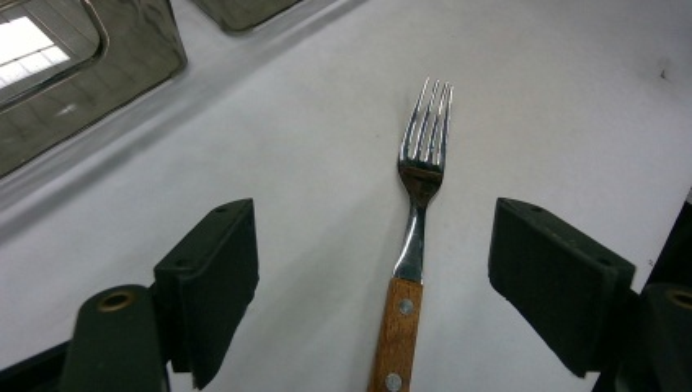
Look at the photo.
range to the spot at pixel 416,218 - 16.1 centimetres.
point-to-point distance the fork @ 421,188–the spot at pixel 545,244 - 9.4 centimetres.
the fork @ 421,188 camera depth - 17.0 centimetres.
depth at the spot at pixel 402,276 - 14.3 centimetres.
far object the spot at pixel 545,244 vs the spot at pixel 576,100 - The spot at pixel 576,100.
